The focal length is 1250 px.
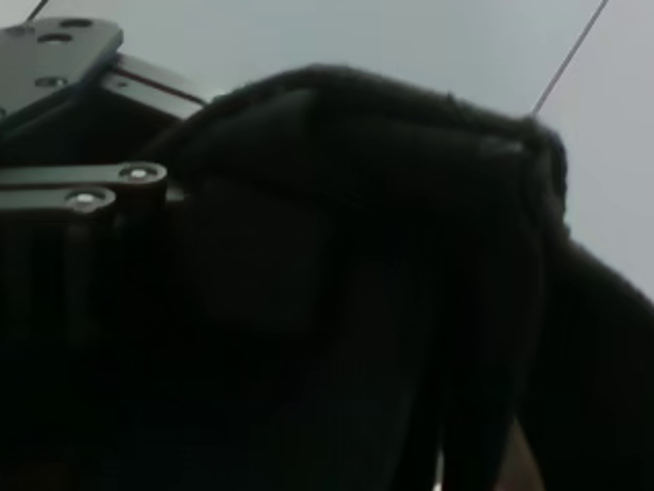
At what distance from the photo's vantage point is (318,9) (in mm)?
811

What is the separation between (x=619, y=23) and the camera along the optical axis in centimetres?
73.4

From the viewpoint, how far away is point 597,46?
2.397 ft

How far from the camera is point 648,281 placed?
0.65 meters

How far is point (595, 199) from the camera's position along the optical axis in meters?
0.68

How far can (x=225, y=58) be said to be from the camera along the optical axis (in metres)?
0.82

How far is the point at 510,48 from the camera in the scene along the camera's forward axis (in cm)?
74.5
